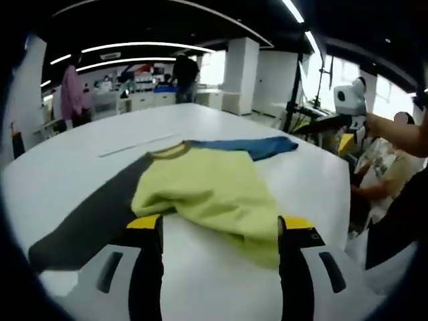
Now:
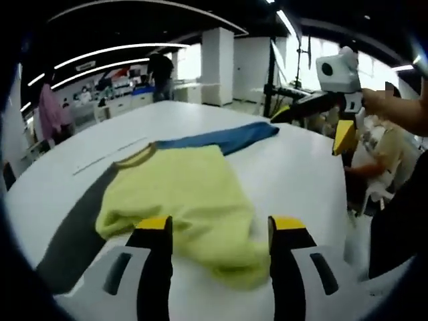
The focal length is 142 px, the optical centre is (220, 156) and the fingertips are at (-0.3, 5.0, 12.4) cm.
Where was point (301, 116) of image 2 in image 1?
[316, 132]
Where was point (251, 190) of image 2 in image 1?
[274, 190]
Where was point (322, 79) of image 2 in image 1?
[337, 104]
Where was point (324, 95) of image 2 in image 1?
[337, 116]
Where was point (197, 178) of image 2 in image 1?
[231, 176]
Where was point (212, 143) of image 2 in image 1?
[242, 149]
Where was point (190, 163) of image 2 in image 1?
[223, 163]
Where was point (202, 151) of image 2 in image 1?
[234, 154]
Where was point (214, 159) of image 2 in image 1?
[245, 163]
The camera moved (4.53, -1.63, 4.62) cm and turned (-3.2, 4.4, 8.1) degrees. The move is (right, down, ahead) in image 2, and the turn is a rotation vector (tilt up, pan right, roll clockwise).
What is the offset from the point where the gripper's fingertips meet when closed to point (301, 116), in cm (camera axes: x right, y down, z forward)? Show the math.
Match in image 1: (316, 132)
Lens distortion: too large to triangulate
Depth ≈ 21.5 cm
Right of the camera ≈ 14.6 cm
Down from the camera ≈ -7.3 cm
Offset = (right, down, depth) - fingertips = (14.6, -7.3, 21.5) - (-0.3, 5.0, 12.4) = (14.9, -12.3, 9.1) cm
Would closing now pinch that exact spot? no
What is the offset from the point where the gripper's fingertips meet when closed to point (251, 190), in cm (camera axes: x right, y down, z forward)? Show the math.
Match in image 1: (274, 190)
Lens distortion: too large to triangulate
Depth ≈ 23.6 cm
Right of the camera ≈ 5.5 cm
Down from the camera ≈ 5.7 cm
Offset = (right, down, depth) - fingertips = (5.5, 5.7, 23.6) - (-0.3, 5.0, 12.4) = (5.8, 0.7, 11.2) cm
Would closing now pinch that exact spot? no
